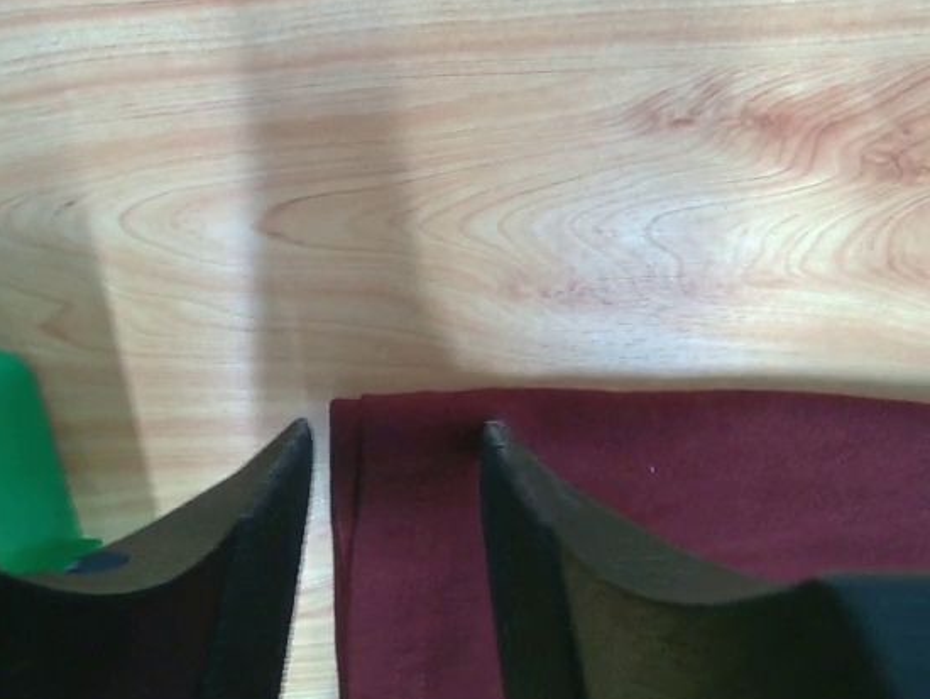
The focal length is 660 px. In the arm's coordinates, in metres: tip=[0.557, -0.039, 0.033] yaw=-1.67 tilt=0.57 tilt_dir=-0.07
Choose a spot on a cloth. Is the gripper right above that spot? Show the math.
Cloth: pixel (782, 488)
Where the gripper would land: (396, 418)
Error right in the image ≈ 0.097 m
Error up in the image ≈ -0.017 m
Image right, in the arm's axes = (cos(yaw), sin(yaw)) = (cos(-1.67), sin(-1.67)) = (-0.099, -0.995)
Image up, in the arm's axes = (-sin(yaw), cos(yaw)) = (0.995, -0.099)
Move = error right · image right + error up · image up = 0.097 · (-0.099, -0.995) + (-0.017) · (0.995, -0.099) = (-0.027, -0.095) m
New position = tip + move = (0.557, -0.039) + (-0.027, -0.095) = (0.530, -0.134) m
Distance to move = √((-0.027)² + (-0.095)²) = 0.099 m
Lined up (within 0.02 m)? 0.099 ≥ 0.02, so no
